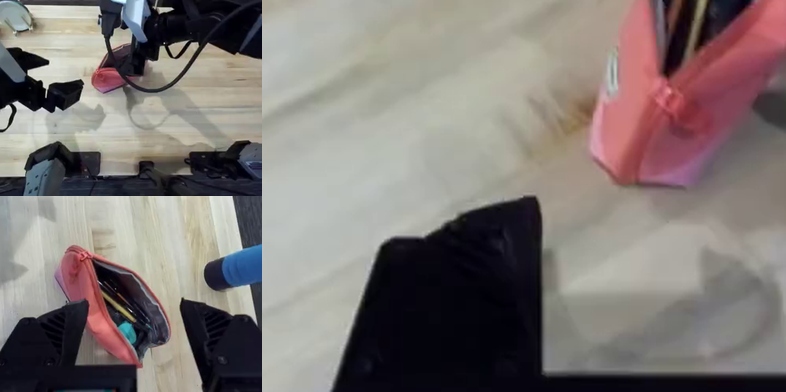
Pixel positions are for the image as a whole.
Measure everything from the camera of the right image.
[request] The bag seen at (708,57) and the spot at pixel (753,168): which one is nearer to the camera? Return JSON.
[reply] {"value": "bag seen at (708,57)"}
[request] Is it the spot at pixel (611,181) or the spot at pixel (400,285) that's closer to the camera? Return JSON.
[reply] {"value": "spot at pixel (400,285)"}
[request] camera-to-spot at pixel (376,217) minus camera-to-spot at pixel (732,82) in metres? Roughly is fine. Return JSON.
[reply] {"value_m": 0.06}
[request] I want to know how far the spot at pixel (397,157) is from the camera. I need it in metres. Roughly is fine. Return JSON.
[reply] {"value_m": 0.43}
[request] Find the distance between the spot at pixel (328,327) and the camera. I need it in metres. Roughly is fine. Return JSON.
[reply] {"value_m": 0.40}
